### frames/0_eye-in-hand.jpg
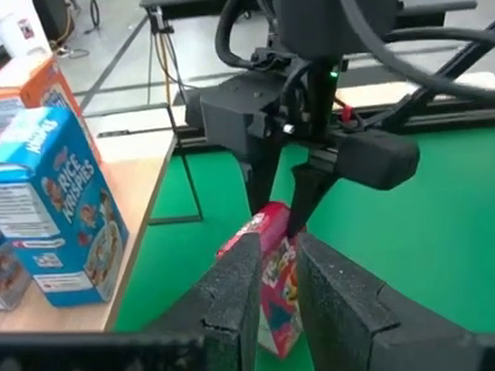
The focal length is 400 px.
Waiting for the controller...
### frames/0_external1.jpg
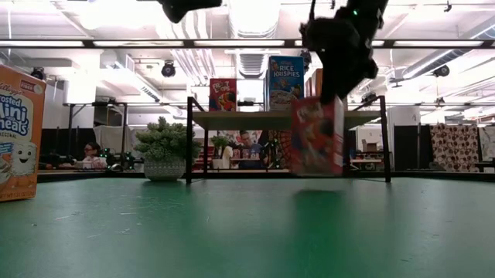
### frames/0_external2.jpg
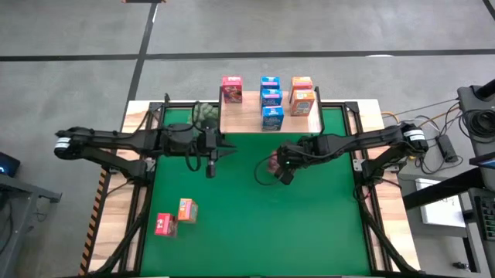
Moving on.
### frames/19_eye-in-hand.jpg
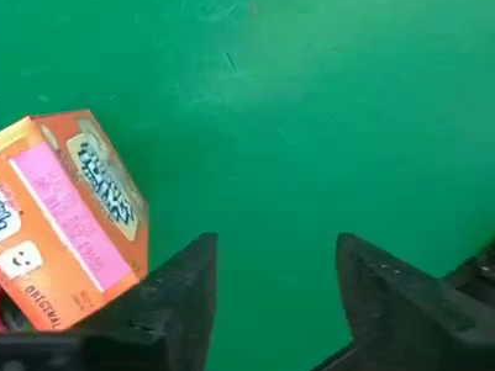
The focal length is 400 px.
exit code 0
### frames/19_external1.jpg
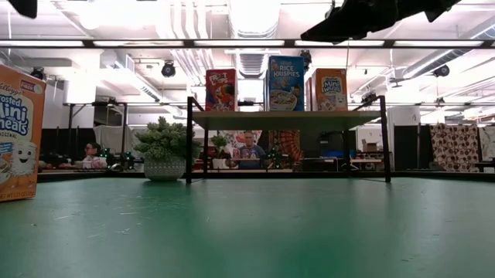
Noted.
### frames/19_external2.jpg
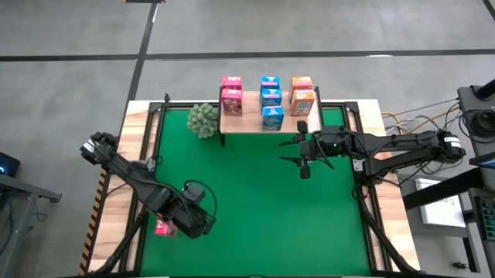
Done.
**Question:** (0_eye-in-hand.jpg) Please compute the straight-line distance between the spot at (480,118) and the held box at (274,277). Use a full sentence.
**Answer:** The held box at (274,277) lies at a distance from the spot at (480,118) of about 46.9 cm.

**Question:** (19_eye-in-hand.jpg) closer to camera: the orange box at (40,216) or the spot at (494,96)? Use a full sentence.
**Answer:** When the orange box at (40,216) and the spot at (494,96) are compared by distance to the camera, the closer is the orange box at (40,216).

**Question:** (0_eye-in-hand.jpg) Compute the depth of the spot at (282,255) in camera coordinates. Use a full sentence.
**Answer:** From the look of it, the spot at (282,255) is 35.2 cm from the camera.

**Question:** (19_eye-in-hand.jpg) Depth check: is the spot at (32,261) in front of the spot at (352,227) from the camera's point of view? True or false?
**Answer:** true

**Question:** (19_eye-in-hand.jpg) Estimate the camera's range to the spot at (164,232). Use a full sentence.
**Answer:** Measured from the camera, the spot at (164,232) is 27.3 cm away.

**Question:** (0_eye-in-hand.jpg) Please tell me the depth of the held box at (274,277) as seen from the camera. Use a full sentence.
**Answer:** From the lens, the held box at (274,277) is about 35.4 cm away.

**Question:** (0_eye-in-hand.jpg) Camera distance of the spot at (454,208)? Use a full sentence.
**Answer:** The estimated depth of the spot at (454,208) from the camera is 50.4 cm.

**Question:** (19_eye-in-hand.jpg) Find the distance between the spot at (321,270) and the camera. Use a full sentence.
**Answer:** The range from the camera to the spot at (321,270) is 31.1 cm.

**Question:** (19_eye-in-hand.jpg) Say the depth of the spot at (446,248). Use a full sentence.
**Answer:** The distance from the camera to the spot at (446,248) is 33.6 cm.

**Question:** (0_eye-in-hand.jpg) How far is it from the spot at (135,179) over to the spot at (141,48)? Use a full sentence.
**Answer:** The real-world distance between the spot at (135,179) and the spot at (141,48) is approximately 343.8 cm.

